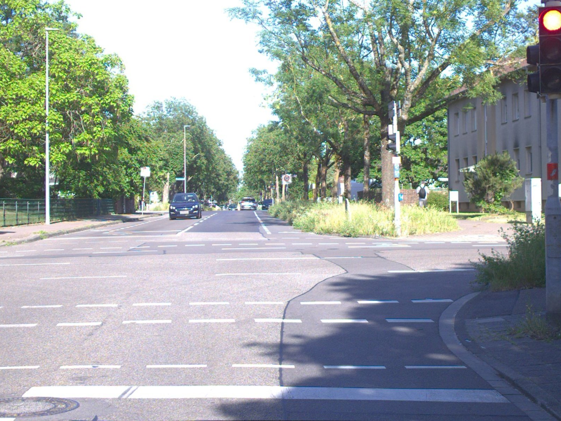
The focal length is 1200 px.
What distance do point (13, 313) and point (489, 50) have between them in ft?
79.7

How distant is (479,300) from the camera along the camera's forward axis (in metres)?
15.3

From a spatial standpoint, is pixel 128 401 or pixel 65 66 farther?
pixel 65 66

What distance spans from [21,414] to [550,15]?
37.1 meters

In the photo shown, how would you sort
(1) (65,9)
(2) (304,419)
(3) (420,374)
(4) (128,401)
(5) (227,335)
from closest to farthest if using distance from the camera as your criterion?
(2) (304,419) < (4) (128,401) < (3) (420,374) < (5) (227,335) < (1) (65,9)

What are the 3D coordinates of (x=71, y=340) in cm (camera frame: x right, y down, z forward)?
(-207, 128, 1188)

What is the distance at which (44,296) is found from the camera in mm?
16730

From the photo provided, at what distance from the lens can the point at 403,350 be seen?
36.6ft

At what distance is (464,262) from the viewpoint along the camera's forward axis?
22505 mm

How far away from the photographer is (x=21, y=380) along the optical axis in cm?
940

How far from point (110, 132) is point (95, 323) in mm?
41790

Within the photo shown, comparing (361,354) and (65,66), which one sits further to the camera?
(65,66)

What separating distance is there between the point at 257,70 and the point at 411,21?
22544 millimetres

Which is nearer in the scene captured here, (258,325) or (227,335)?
(227,335)

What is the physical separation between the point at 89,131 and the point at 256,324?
43.7 meters

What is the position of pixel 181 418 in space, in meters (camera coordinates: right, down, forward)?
(-0.64, 1.35, 7.81)

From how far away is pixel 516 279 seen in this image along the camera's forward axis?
15.8 m

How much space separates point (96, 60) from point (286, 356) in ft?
147

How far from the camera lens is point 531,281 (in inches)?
619

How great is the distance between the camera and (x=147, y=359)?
412 inches

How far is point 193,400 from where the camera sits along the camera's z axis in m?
8.47

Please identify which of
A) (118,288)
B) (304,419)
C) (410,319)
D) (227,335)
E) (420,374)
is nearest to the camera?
(304,419)

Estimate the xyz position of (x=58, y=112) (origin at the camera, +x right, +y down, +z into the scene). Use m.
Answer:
(-9.85, -4.33, 53.17)
